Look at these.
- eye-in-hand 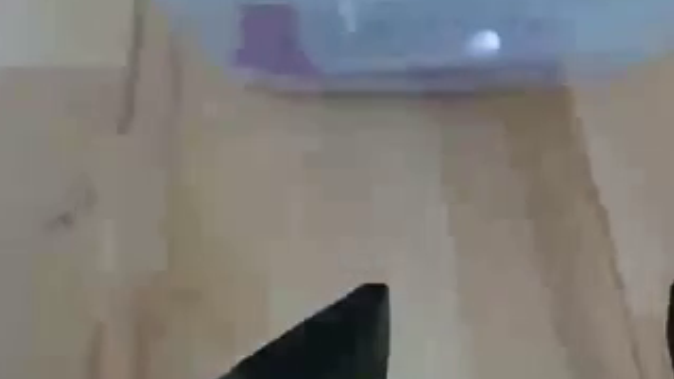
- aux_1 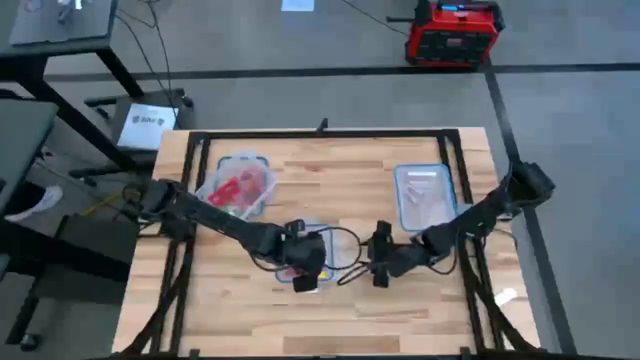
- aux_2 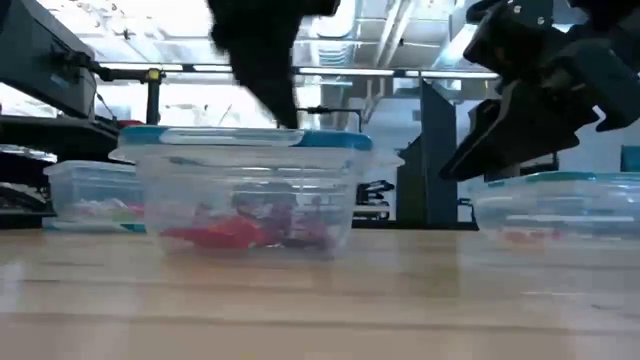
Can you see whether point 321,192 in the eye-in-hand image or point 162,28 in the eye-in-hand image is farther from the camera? point 162,28 in the eye-in-hand image
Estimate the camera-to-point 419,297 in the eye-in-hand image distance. 7.0 inches
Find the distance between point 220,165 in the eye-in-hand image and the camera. 8.0 inches
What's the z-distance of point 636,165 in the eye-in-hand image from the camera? 7.6 inches
